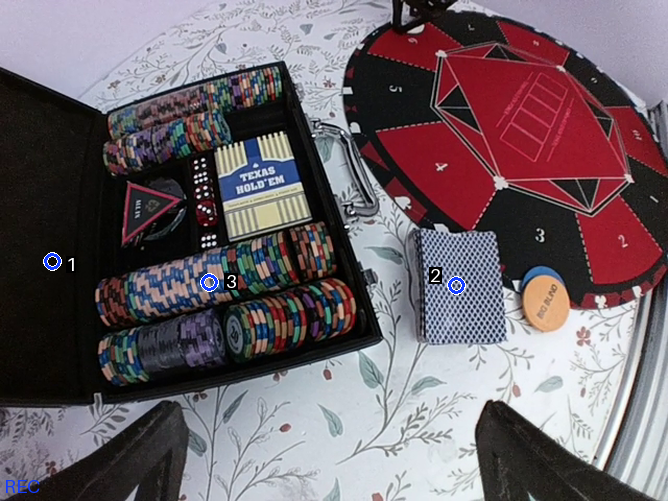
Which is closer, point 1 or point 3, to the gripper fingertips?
Point 3.
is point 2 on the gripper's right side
Yes.
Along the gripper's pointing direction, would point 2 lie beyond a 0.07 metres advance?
Yes.
